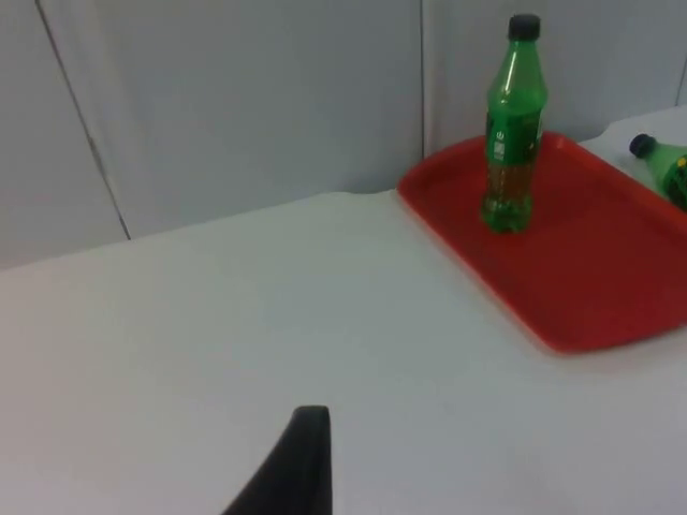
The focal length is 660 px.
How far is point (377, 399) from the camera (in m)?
0.591
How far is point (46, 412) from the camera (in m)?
0.612
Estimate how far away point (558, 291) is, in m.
0.680
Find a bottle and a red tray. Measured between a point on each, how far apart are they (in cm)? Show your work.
Bottle: pixel (519, 96), depth ≈ 65.6 cm
Red tray: pixel (593, 278), depth ≈ 69.1 cm
Gap across the image ≈ 20.1 cm
Depth gap = 69.1 - 65.6 = 3.5 cm
Distance = √(gap across the image² + depth gap²) = √(20.1² + 3.5²) = 20.4 cm
